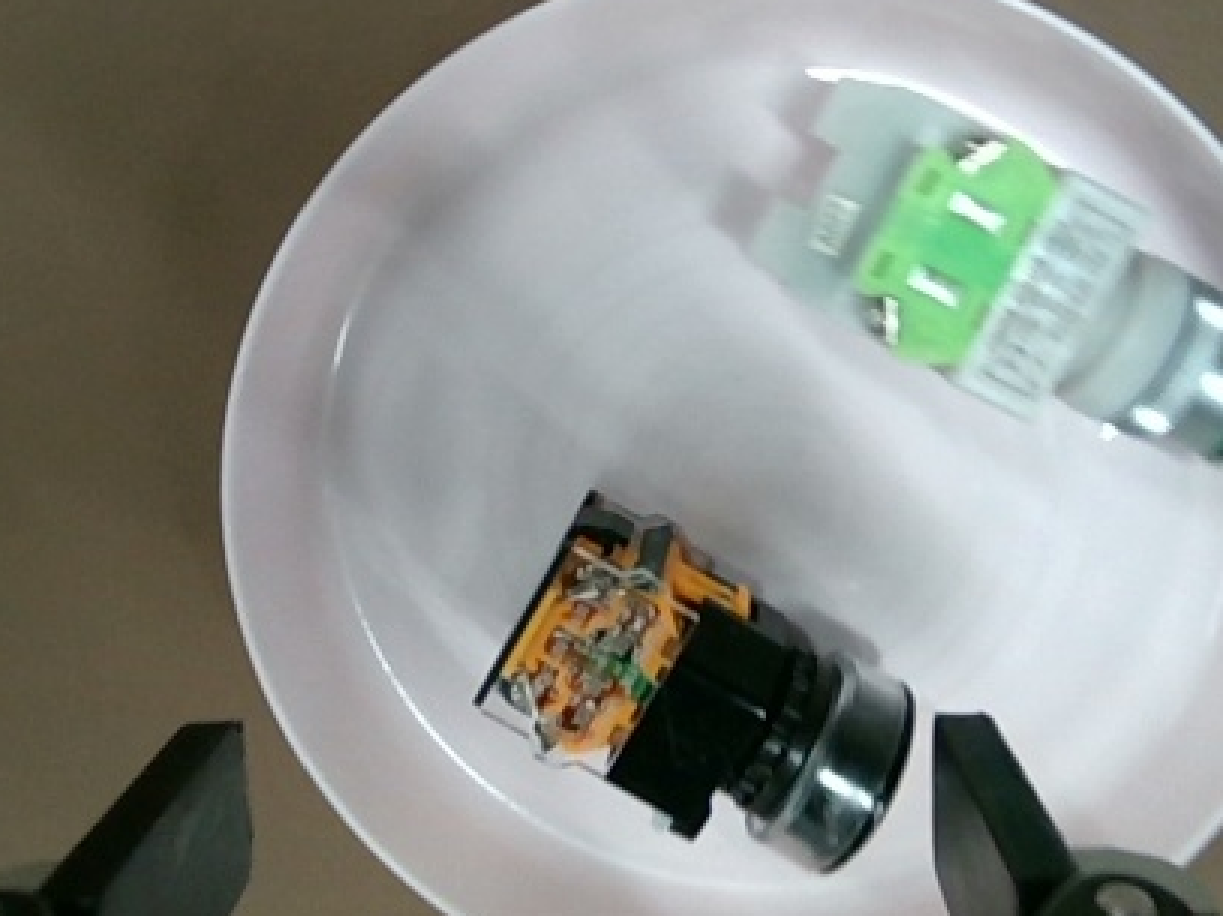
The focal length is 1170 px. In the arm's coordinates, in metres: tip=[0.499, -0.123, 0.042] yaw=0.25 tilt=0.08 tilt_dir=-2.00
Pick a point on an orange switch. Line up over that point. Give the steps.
Orange switch: pixel (686, 683)
Spot straight below the gripper: (602, 662)
Error right in the image: about 0.013 m
Error up in the image: about -0.003 m
Image right, in the arm's axes = (cos(yaw), sin(yaw)) = (cos(0.25), sin(0.25)) = (0.969, 0.247)
Image up, in the arm's axes = (-sin(yaw), cos(yaw)) = (-0.247, 0.969)
Move = error right * image right + error up * image up = 0.013 * (0.969, 0.247) + (-0.003) * (-0.247, 0.969) = (0.013, 0.000) m
Target = tip + move = (0.499, -0.123) + (0.013, 0.000) = (0.512, -0.123) m
Distance to move = sqrt(0.013^2 + 0.000^2) = 0.013 m
Lined up already (within 0.02 m)? 0.013 < 0.02, so yes
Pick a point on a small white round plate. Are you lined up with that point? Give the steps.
Small white round plate: pixel (341, 494)
Spot straight below the gripper: (602, 662)
Error right in the image: about -0.049 m
Error up in the image: about 0.020 m
Image right, in the arm's axes = (cos(yaw), sin(yaw)) = (cos(0.25), sin(0.25)) = (0.969, 0.247)
Image up, in the arm's axes = (-sin(yaw), cos(yaw)) = (-0.247, 0.969)
Move = error right * image right + error up * image up = -0.049 * (0.969, 0.247) + 0.020 * (-0.247, 0.969) = (-0.052, 0.007) m
Target = tip + move = (0.499, -0.123) + (-0.052, 0.007) = (0.447, -0.116) m
Distance to move = sqrt((-0.052)^2 + 0.007^2) = 0.052 m
Lined up (within 0.02 m)? 0.052 >= 0.02, so no
